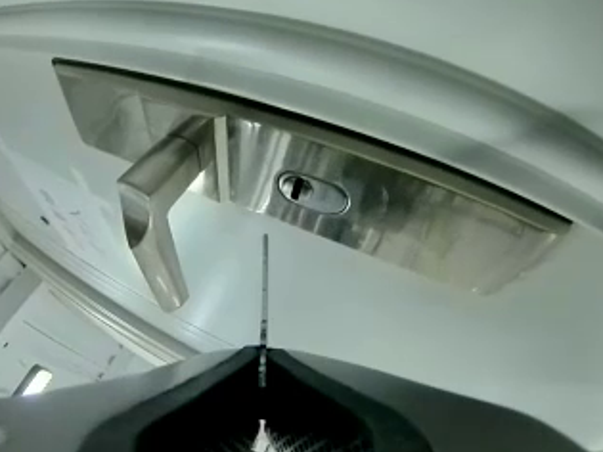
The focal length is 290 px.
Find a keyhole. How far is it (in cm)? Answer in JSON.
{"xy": [314, 194], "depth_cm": 14.3}
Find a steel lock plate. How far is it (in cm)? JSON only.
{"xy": [448, 228], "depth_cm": 12.2}
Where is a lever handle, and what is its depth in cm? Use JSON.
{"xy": [156, 217], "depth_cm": 13.9}
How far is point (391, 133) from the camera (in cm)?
8.2
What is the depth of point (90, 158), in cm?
24.6
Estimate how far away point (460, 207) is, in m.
0.11
